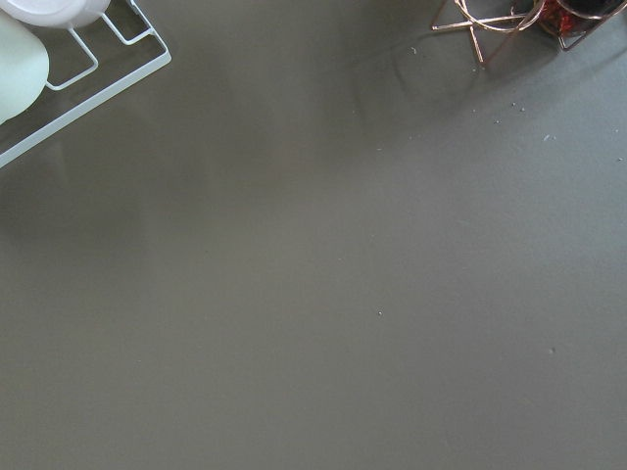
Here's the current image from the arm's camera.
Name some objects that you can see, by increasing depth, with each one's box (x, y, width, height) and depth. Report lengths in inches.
white cup: [0, 11, 49, 113]; 11.5 in
white wire dish rack: [0, 0, 171, 167]; 15.4 in
copper wire holder: [430, 0, 197, 66]; 17.2 in

